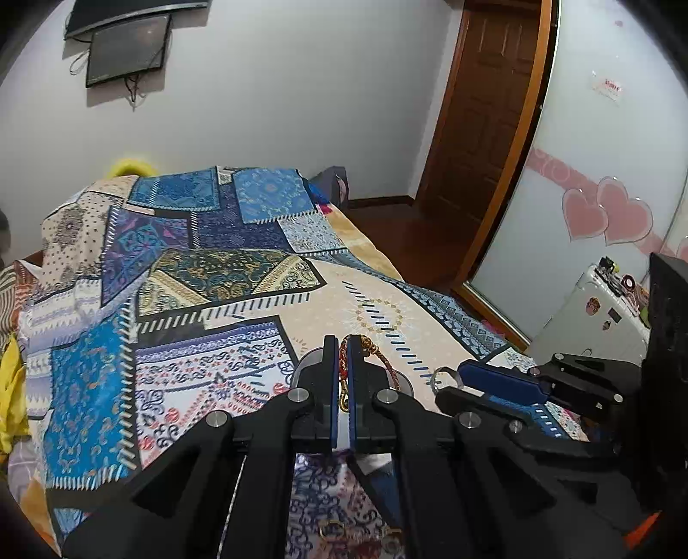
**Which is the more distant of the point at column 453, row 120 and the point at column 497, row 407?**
point at column 453, row 120

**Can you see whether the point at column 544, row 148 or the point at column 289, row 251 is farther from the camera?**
point at column 544, row 148

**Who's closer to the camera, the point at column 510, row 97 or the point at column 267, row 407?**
point at column 267, row 407

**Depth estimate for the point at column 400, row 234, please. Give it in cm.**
182.3

